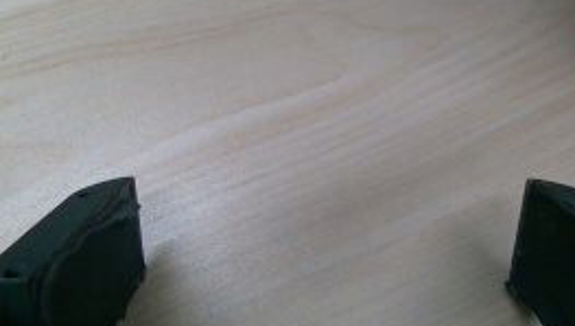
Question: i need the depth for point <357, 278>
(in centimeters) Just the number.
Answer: 10.1

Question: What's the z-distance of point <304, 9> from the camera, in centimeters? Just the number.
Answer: 14.3

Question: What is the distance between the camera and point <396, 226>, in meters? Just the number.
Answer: 0.108

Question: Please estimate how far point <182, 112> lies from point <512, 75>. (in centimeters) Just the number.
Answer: 9.0

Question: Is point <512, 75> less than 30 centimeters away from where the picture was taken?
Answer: Yep.

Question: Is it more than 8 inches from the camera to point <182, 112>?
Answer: Nope.

